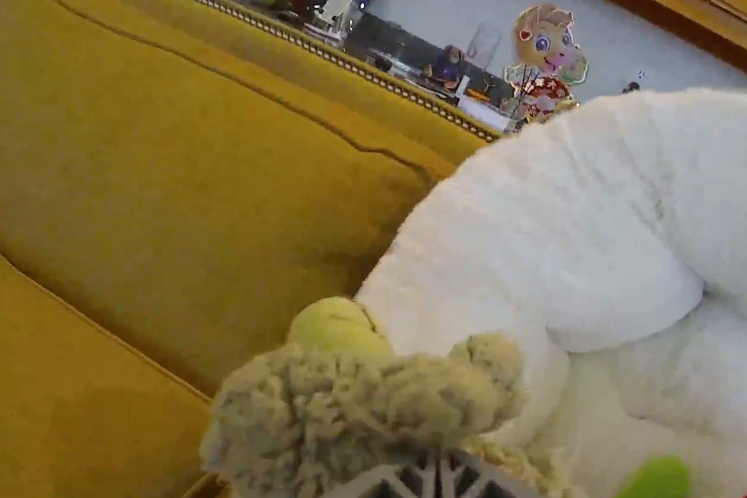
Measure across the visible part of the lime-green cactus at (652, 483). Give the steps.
True size ≈ 4.3 cm
Endpoints: (620, 486), (691, 481)
Size in pixels = √((691 − 620)² + (486 − 481)²) = 71 px
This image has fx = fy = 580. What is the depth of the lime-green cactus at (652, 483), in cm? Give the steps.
Distance = focal length × true size / size in pixels = 580 × 4.3 / 71 = 35.1 cm
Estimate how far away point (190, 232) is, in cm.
51.1
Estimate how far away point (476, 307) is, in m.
0.313
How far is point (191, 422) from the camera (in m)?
0.426
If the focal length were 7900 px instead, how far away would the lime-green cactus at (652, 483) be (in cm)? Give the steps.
Distance = focal length × true size / size in pixels = 7900 × 4.3 / 71 = 478.5 cm
